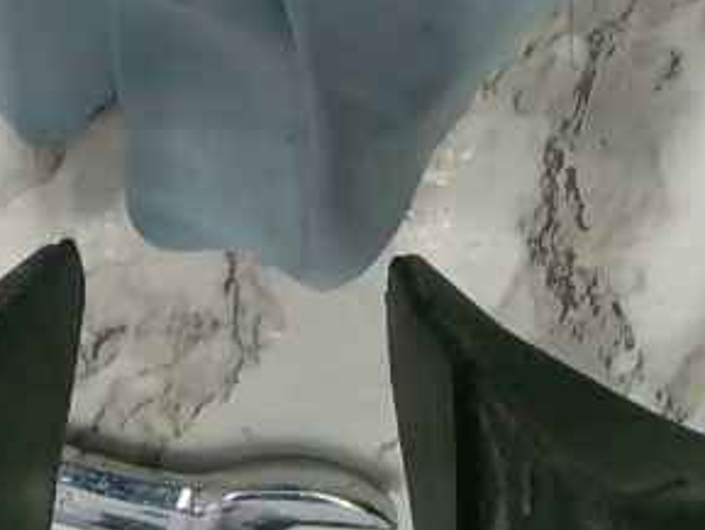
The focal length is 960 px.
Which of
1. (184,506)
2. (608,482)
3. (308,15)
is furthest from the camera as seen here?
(184,506)

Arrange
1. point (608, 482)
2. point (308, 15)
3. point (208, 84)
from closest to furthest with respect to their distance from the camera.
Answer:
point (608, 482) < point (308, 15) < point (208, 84)

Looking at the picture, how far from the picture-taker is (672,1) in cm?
13.9

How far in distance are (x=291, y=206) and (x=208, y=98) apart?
20mm

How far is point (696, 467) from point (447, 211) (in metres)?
0.092

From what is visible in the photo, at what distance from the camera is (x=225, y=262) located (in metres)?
0.164

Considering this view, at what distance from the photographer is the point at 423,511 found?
0.126 meters

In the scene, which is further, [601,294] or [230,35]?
[601,294]

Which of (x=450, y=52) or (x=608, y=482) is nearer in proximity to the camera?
(x=608, y=482)

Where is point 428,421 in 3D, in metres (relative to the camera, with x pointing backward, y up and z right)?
(-0.120, -0.019, 0.009)

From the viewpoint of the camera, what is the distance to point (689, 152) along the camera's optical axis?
15.5 cm

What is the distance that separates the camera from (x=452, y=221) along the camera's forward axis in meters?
0.161

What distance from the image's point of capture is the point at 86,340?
172mm

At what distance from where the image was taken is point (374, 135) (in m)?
0.119

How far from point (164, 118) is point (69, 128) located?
17 mm

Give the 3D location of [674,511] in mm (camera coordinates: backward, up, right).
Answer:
(-48, -11, 15)

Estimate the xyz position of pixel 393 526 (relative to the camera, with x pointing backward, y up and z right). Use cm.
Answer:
(-20.1, -5.2, 0.8)

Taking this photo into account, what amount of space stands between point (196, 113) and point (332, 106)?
0.031m

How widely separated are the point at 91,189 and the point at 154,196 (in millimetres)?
12

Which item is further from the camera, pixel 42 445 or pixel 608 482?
pixel 42 445

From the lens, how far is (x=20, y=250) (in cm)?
15.9

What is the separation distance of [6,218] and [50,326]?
34mm

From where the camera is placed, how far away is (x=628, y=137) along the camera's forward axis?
0.502 feet
